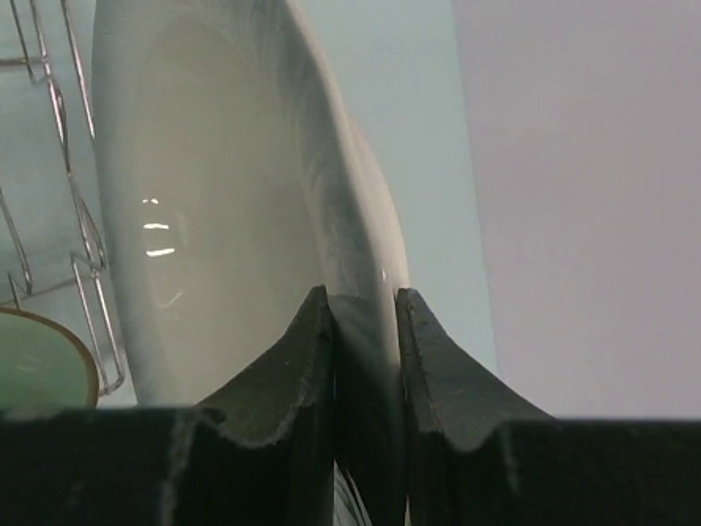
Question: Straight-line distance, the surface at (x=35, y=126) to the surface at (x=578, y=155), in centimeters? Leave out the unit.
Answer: 41.4

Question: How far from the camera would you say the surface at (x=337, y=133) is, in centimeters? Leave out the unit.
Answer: 12.1

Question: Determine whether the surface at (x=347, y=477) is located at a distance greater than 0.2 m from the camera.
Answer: No.

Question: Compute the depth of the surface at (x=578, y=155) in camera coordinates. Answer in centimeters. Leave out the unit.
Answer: 52.3

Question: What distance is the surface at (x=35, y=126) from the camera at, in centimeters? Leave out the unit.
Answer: 32.9

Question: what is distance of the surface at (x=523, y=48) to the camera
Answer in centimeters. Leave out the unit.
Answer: 52.1

